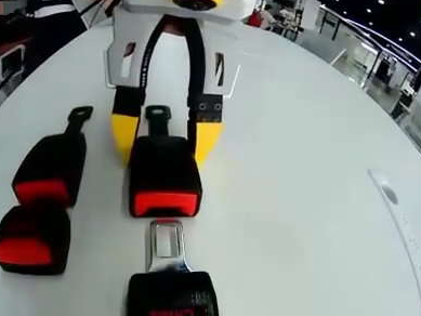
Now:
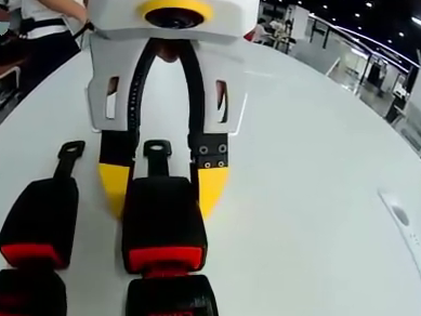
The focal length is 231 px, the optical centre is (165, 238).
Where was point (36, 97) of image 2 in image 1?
[45, 70]
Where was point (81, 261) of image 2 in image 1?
[87, 205]
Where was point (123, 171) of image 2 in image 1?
[133, 121]
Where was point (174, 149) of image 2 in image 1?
[173, 114]
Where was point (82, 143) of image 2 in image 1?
[90, 108]
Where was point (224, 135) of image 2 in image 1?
[219, 96]
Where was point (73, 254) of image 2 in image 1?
[79, 196]
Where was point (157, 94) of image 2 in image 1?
[161, 68]
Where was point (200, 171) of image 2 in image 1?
[198, 124]
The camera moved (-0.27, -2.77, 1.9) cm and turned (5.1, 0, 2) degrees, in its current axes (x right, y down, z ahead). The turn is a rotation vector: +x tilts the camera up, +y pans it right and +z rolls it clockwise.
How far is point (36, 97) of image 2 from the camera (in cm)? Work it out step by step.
In image 1: (45, 70)
Lens distortion: too large to triangulate
Estimated depth ≈ 35.3 cm
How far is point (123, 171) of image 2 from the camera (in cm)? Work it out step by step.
In image 1: (133, 121)
Lens distortion: too large to triangulate
Estimated depth ≈ 14.7 cm
